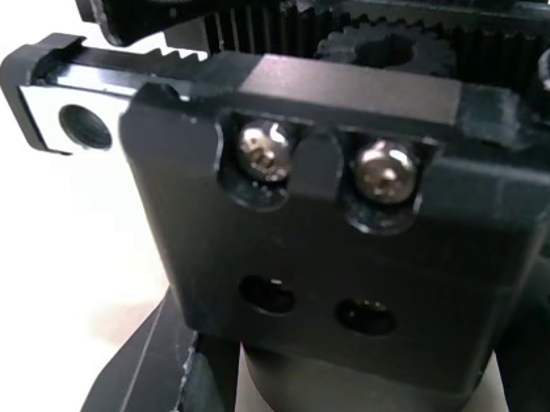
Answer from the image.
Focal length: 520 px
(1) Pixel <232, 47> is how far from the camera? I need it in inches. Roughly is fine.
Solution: Around 3 in.
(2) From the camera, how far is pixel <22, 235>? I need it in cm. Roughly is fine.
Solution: Around 12 cm.
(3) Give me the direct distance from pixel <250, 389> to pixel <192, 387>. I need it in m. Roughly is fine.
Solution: Around 0.03 m.
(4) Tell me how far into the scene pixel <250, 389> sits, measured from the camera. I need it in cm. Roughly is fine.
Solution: Around 9 cm.
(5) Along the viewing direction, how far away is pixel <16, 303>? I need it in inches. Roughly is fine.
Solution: Around 4 in.
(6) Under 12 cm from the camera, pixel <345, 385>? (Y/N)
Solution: Y.
